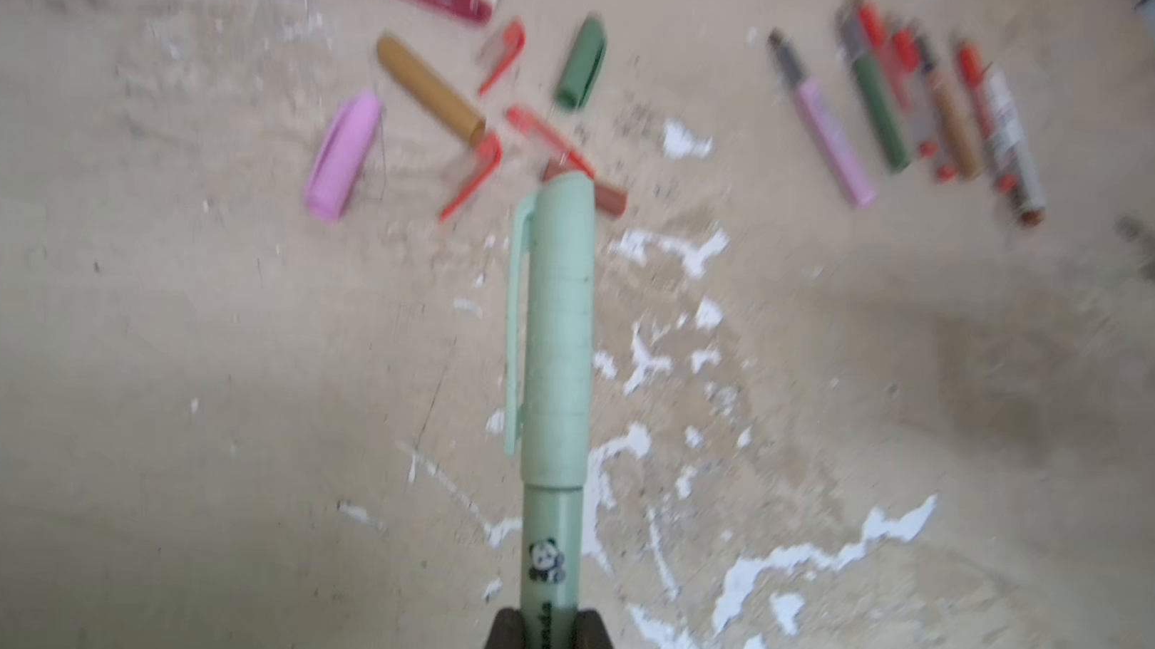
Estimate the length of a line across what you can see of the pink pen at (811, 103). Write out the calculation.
True span ≈ 12.4 cm
Edges: (772, 32), (867, 205)
Span in the image = √((867 - 772)² + (205 - 32)²) = 197 px
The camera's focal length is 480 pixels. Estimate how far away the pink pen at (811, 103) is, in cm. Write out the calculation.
Distance from the camera = focal length · true span / span in the image = 480 · 12.4 / 197 = 30.2 cm
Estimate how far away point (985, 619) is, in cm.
22.9
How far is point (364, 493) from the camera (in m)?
0.175
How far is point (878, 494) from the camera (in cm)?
23.4
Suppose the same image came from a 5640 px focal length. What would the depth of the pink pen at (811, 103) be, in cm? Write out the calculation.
Distance from the camera = focal length · true span / span in the image = 5640 · 12.4 / 197 = 355.0 cm
